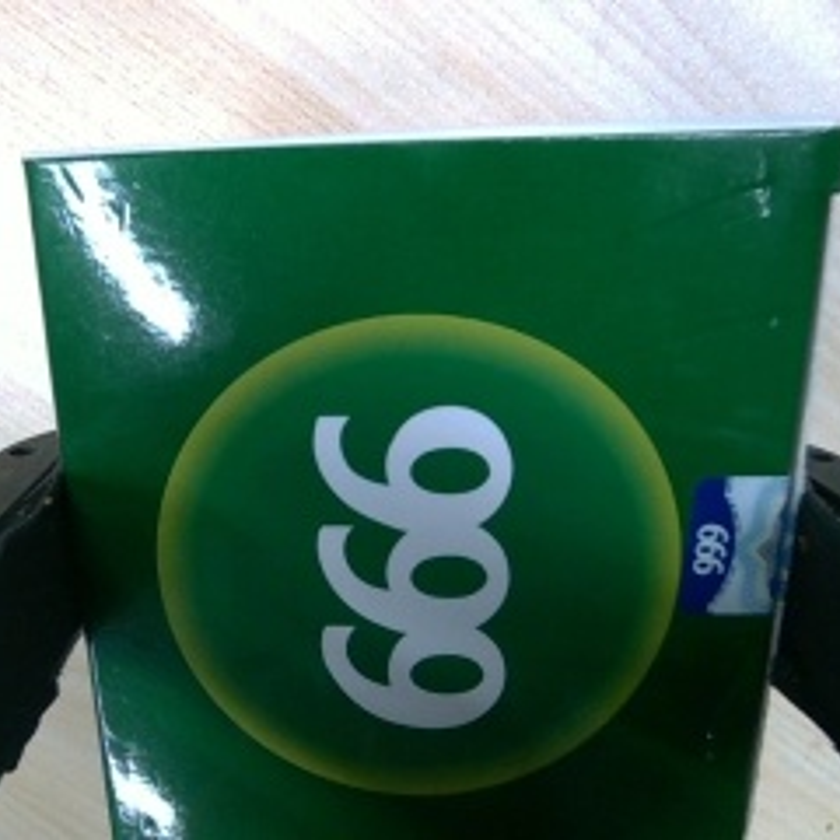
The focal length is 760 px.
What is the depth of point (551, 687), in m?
0.072
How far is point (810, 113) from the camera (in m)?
0.133
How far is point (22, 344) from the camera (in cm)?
15.4
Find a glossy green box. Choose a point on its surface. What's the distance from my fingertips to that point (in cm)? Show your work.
Where the fingertips would meet: at (398, 463), depth ≈ 11.2 cm
Glossy green box: at (428, 355), depth ≈ 6.5 cm
Forward = object depth − fingertip depth = 6.5 − 11.2 = -4.7 cm
Right of the fingertips ≈ -0.1 cm
Down from the fingertips ≈ -1.2 cm
Total distance = √(forward² + right² + down²) = √((-4.7)² + (-0.1)² + (-1.2)²) = 4.9 cm
